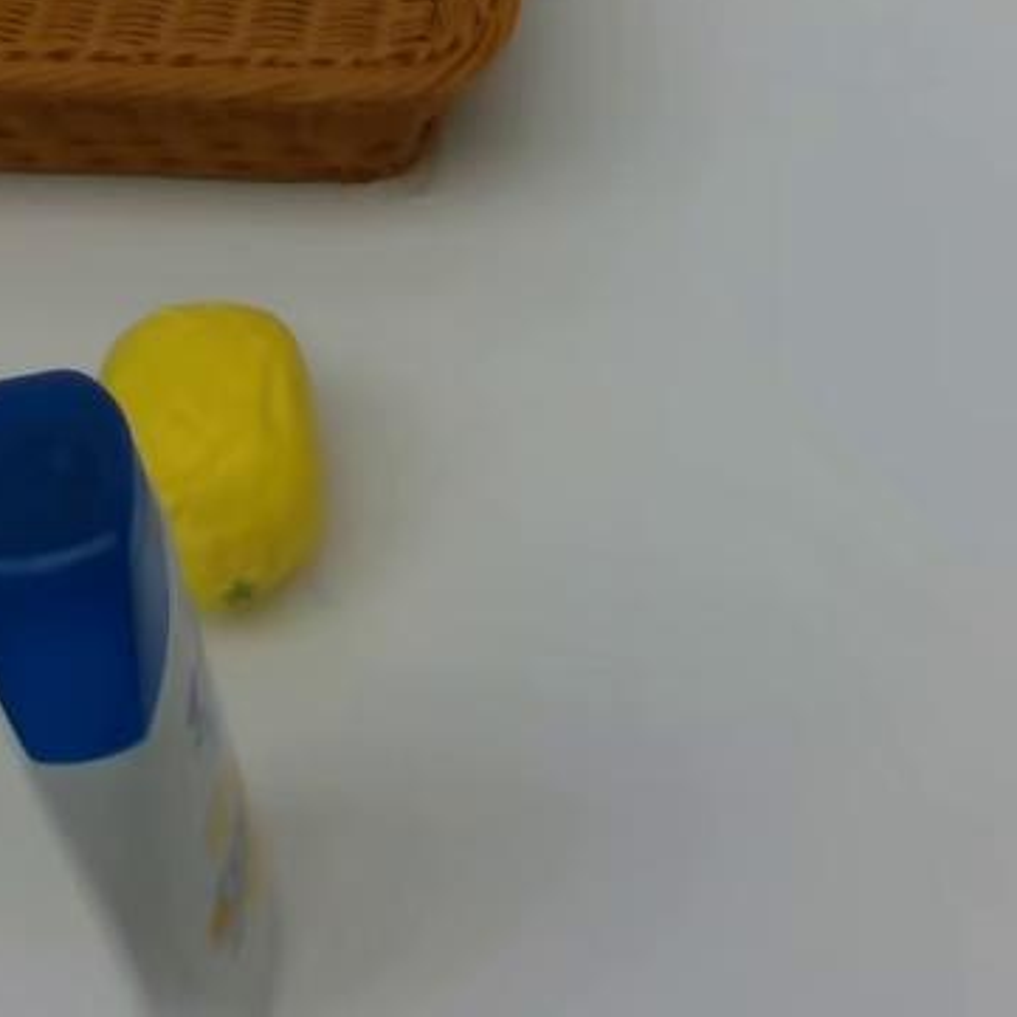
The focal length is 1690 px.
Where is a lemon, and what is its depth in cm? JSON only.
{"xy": [209, 381], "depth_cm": 42.6}
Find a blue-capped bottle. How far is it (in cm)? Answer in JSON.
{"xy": [52, 531], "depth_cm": 24.8}
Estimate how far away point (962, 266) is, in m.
0.516
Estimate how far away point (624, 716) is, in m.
0.418
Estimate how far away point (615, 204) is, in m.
0.544
